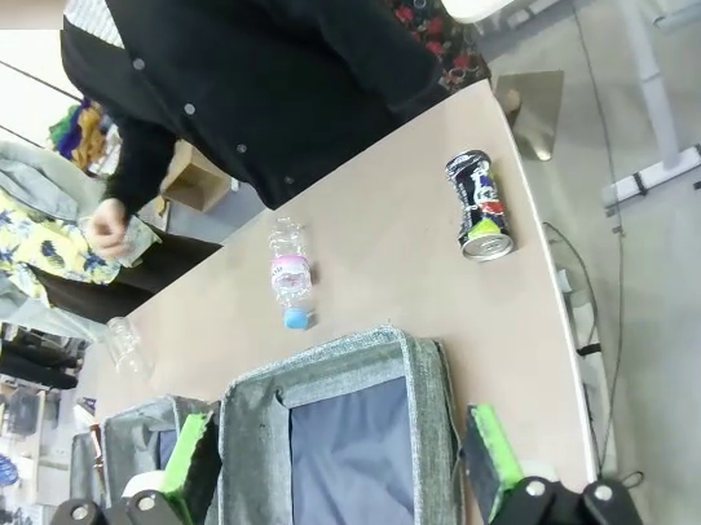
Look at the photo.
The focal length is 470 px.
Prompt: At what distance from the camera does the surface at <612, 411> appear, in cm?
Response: The surface at <612, 411> sits about 105.9 centimetres away.

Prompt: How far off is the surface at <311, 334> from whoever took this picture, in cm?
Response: Roughly 62.2 centimetres from the viewpoint.

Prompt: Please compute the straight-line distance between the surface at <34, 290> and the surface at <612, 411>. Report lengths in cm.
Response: Estimated: 166.8 centimetres.

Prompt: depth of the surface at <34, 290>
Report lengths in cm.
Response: Its depth is about 114.9 centimetres.

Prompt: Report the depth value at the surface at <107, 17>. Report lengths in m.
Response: Approximately 0.498 metres.

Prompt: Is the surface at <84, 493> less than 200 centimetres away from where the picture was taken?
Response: yes

